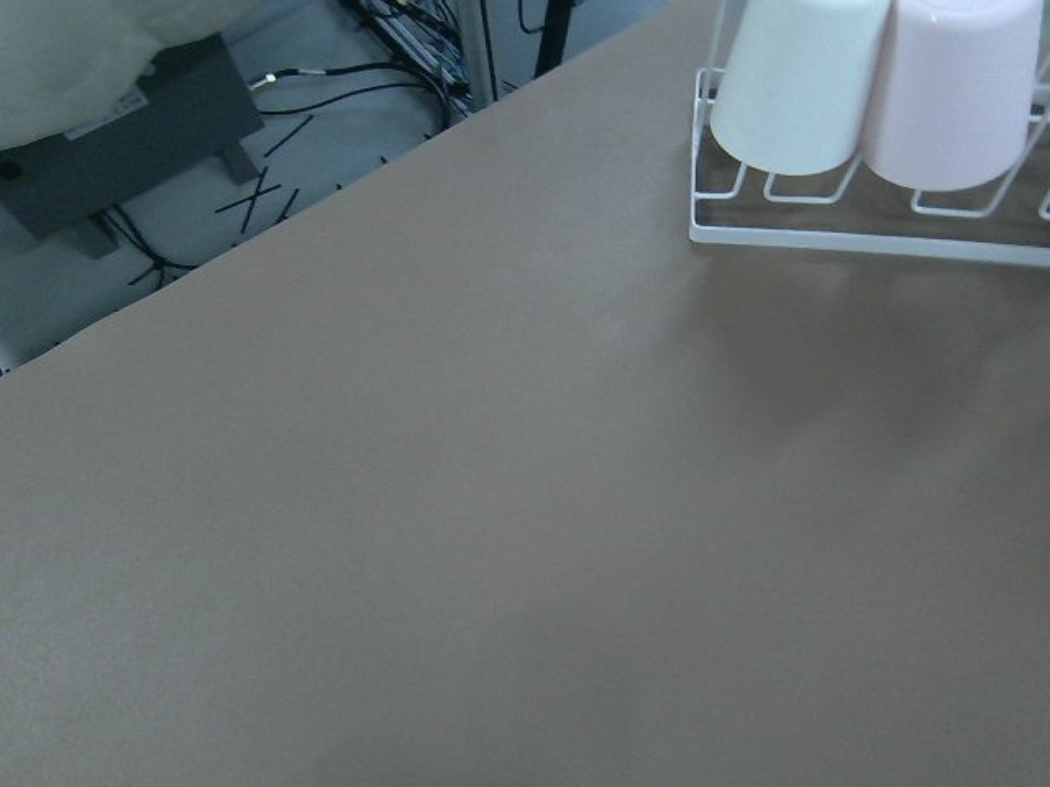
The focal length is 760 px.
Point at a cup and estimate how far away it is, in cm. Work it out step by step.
Pixel: (804, 56)
Edges: (727, 62), (867, 95)
Apparent span = sqrt((867 - 727)^2 + (95 - 62)^2) = 144 px
Actual span ≈ 6.7 cm
Depth = focal length * actual span / apparent span = 760 * 6.7 / 144 = 35.4 cm
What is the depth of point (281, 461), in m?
0.412
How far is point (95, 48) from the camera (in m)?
0.899
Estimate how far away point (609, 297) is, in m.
0.439
